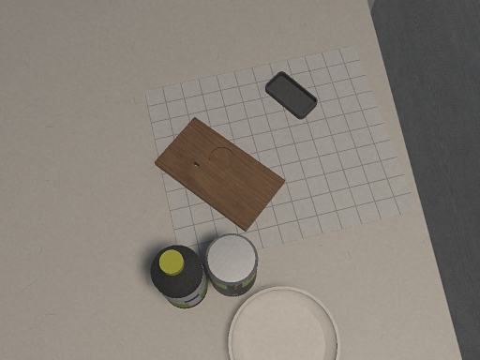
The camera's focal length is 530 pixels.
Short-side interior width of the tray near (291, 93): 4.2 centimeters
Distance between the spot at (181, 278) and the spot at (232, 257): 8.5 centimeters
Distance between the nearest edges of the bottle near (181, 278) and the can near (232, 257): 0.4 centimeters
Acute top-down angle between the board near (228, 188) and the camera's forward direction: 52°
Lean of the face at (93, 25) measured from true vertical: 90°
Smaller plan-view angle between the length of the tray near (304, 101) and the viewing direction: 45°
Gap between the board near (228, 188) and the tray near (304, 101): 11.2 centimeters
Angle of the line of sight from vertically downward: 21°
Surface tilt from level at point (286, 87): 1°
